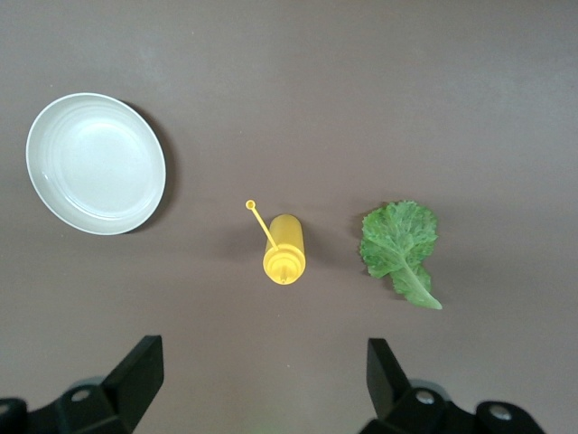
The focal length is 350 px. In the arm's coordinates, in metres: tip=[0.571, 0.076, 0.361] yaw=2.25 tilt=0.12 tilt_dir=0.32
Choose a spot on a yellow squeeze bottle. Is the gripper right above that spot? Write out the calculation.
Yellow squeeze bottle: pixel (284, 259)
Going straight down, the gripper lands at: (291, 203)
Gap right in the image ≈ -0.004 m
Gap up in the image ≈ -0.035 m
Image right, in the arm's axes = (cos(yaw), sin(yaw)) = (cos(2.25), sin(2.25)) = (-0.628, 0.778)
Image up, in the arm's axes = (-sin(yaw), cos(yaw)) = (-0.778, -0.628)
Move = gap right * image right + gap up * image up = -0.004 * (-0.628, 0.778) + (-0.035) * (-0.778, -0.628) = (0.030, 0.019) m
Goal = tip + move = (0.571, 0.076) + (0.030, 0.019) = (0.601, 0.095) m
Length of the move = sqrt(0.030^2 + 0.019^2) = 0.036 m
Lined up (within 0.02 m)? 0.036 >= 0.02, so no
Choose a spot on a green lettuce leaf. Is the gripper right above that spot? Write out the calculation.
Green lettuce leaf: pixel (400, 237)
Going straight down, the gripper lands at: (291, 203)
Gap right in the image ≈ 0.158 m
Gap up in the image ≈ -0.048 m
Image right, in the arm's axes = (cos(yaw), sin(yaw)) = (cos(2.25), sin(2.25)) = (-0.628, 0.778)
Image up, in the arm's axes = (-sin(yaw), cos(yaw)) = (-0.778, -0.628)
Move = gap right * image right + gap up * image up = 0.158 * (-0.628, 0.778) + (-0.048) * (-0.778, -0.628) = (-0.062, 0.153) m
Goal = tip + move = (0.571, 0.076) + (-0.062, 0.153) = (0.509, 0.229) m
Length of the move = sqrt((-0.062)^2 + 0.153^2) = 0.165 m
Lined up (within 0.02 m)? 0.165 >= 0.02, so no
